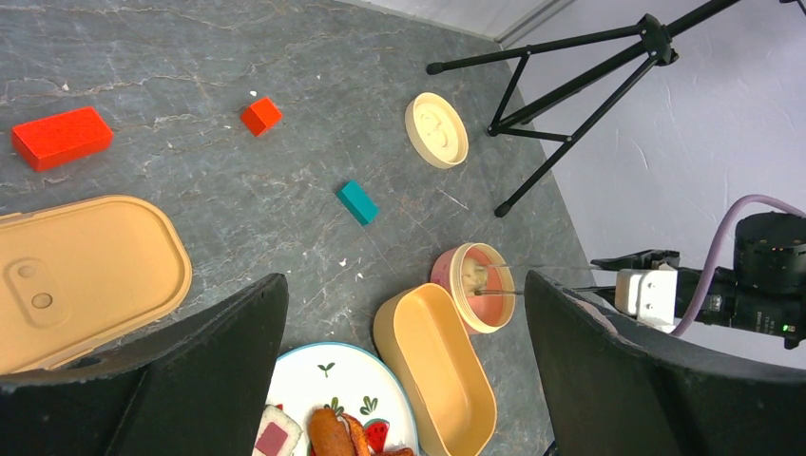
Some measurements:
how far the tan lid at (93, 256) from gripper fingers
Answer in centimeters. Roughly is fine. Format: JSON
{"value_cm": 27}
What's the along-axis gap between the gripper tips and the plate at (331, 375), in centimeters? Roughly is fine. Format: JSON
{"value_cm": 6}
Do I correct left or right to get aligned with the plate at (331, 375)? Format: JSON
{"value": "left"}
